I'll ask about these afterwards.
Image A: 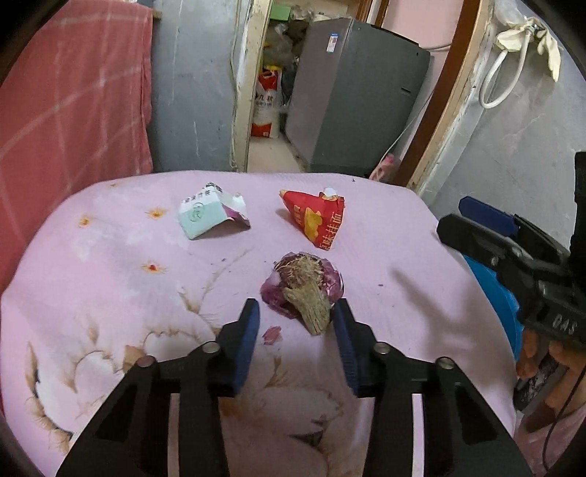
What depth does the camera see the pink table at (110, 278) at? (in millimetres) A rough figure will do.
roughly 105 mm
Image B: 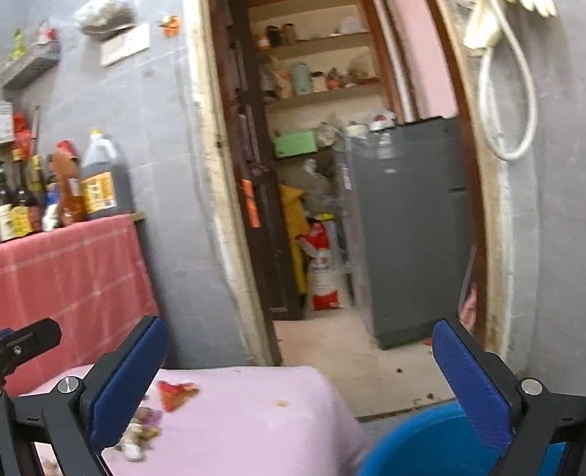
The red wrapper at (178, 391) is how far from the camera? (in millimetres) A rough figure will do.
roughly 339 mm
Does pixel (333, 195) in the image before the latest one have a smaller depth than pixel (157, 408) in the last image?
yes
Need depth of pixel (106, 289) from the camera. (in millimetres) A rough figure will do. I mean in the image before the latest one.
roughly 100 mm
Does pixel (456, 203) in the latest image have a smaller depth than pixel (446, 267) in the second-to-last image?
no
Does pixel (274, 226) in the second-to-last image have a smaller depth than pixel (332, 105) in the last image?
yes
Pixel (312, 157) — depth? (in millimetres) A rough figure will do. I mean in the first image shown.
roughly 1037 mm
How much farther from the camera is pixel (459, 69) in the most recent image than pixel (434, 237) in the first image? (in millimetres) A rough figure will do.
486 mm
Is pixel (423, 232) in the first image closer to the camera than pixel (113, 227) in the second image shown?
yes
